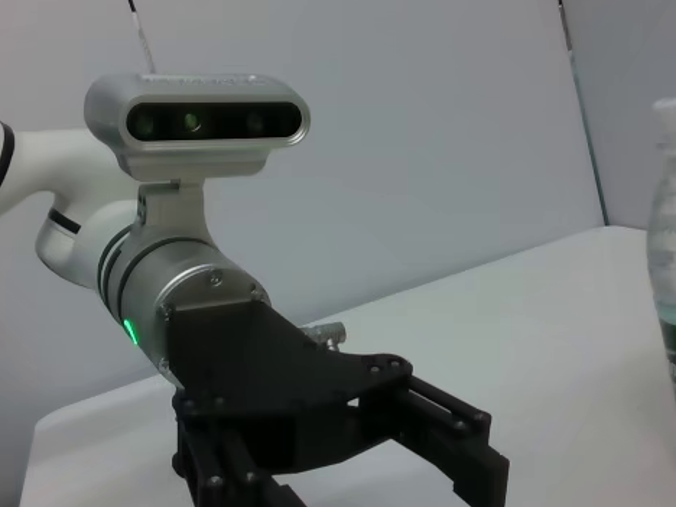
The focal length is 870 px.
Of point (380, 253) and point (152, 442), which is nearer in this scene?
point (152, 442)

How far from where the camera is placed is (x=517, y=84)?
872mm

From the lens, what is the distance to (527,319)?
0.700m

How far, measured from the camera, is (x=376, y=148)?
0.853 metres

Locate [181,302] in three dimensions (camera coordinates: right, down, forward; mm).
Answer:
(-65, 20, 362)

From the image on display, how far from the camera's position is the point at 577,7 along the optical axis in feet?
2.760

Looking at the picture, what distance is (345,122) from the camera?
841 mm

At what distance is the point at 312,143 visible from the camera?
838mm

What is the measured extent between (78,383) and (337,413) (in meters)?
0.582

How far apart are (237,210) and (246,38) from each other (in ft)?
0.525

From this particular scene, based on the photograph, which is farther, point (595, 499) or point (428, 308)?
point (428, 308)

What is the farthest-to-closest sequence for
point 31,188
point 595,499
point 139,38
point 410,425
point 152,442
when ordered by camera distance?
point 139,38
point 152,442
point 31,188
point 595,499
point 410,425

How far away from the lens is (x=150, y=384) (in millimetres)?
799

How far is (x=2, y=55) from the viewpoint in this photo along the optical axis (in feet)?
2.500

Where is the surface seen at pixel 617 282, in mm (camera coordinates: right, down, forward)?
(232, 24, 734)

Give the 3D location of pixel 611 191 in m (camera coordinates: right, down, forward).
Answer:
(0.276, -0.063, 0.891)

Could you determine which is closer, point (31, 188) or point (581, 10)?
point (31, 188)

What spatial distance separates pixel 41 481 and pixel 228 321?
0.362m

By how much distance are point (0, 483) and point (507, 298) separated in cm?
49.7

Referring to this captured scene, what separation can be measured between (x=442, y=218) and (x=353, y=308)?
127 millimetres

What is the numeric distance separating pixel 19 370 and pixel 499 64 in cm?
54.2

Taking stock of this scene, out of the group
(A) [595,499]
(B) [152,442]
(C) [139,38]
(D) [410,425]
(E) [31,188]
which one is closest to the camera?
(D) [410,425]

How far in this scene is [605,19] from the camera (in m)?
0.805
